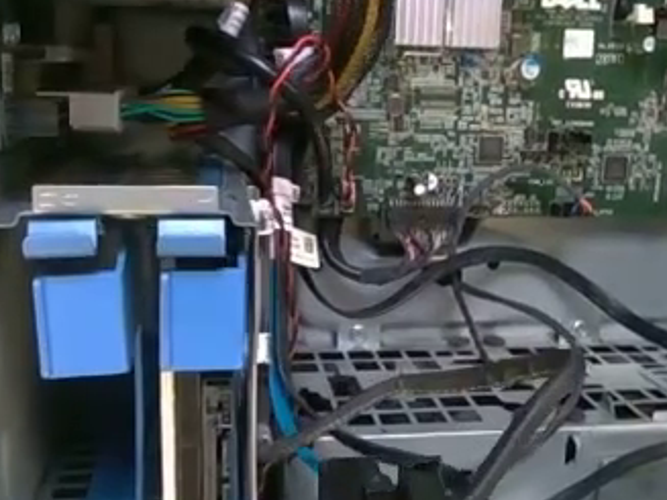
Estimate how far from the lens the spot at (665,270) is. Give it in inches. About 15.1 in
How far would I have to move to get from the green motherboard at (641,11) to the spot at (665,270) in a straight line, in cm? About 12.7 cm
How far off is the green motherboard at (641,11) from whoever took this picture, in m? About 0.321 m
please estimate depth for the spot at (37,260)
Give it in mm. About 191 mm
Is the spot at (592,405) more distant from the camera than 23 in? No
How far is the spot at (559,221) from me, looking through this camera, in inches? About 14.5 in
